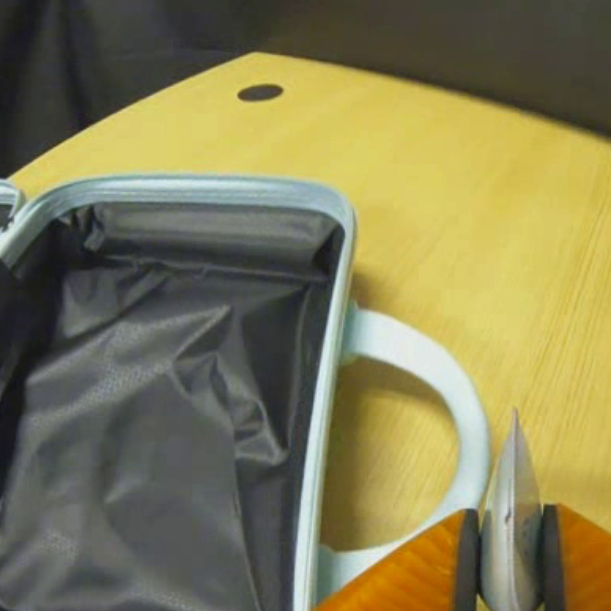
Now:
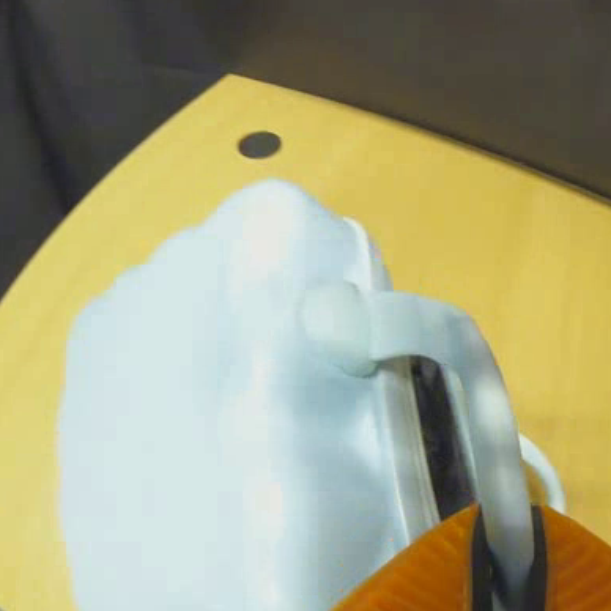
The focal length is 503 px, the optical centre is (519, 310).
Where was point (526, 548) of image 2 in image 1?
on the gripper
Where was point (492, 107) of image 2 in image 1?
[503, 49]
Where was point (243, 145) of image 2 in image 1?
[243, 93]
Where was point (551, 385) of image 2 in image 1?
[544, 324]
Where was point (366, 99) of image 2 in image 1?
[378, 60]
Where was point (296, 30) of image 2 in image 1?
out of view
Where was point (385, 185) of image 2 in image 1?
[381, 127]
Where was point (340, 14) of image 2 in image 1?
out of view
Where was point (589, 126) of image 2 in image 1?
out of view
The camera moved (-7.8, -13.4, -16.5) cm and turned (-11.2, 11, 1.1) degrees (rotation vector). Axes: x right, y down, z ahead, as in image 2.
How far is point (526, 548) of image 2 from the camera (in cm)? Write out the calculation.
In image 1: it moves with the camera, so can't triangulate
Estimated depth ≈ 11.4 cm
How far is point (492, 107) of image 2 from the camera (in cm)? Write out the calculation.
In image 1: (503, 49)
Lens distortion: too large to triangulate
Estimated depth ≈ 57.0 cm
